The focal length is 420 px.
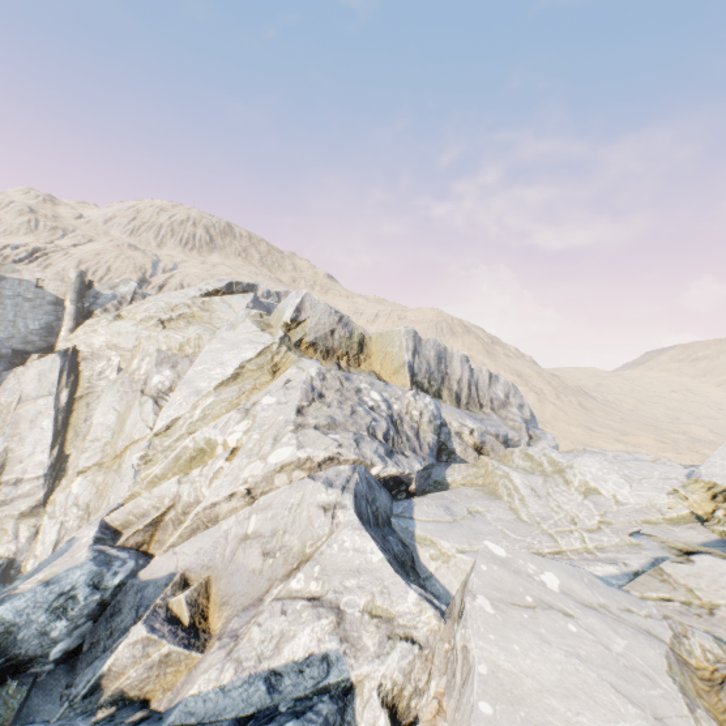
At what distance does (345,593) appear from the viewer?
693 cm

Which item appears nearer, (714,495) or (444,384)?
(714,495)

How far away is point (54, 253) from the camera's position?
6605cm

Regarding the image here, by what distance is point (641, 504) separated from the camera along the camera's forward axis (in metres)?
10.7

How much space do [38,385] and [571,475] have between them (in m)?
31.5

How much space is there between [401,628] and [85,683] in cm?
628

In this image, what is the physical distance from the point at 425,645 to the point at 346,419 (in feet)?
27.3

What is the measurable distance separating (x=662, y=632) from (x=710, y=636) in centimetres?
72

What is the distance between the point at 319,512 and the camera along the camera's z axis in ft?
28.9

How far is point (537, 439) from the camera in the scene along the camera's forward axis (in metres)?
23.8

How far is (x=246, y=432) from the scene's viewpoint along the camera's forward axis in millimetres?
13097

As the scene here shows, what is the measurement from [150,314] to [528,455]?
26038 mm

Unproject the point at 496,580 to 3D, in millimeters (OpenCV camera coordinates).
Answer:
(1918, 3124, 5866)

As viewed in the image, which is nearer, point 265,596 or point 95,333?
point 265,596

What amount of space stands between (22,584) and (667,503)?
1668 centimetres

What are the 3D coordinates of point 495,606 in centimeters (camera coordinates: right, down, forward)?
(175, 322, 539)

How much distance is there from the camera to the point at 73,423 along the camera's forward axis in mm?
26829

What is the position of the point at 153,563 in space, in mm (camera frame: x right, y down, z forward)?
(-5248, 5059, 10451)

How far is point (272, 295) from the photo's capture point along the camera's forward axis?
1554 inches

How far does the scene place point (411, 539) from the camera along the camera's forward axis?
1028 cm

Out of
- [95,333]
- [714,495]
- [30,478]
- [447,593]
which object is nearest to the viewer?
[447,593]

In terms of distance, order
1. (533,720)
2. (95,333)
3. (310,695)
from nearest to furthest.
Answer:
(533,720) → (310,695) → (95,333)

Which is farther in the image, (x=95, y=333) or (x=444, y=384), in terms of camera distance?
(x=95, y=333)
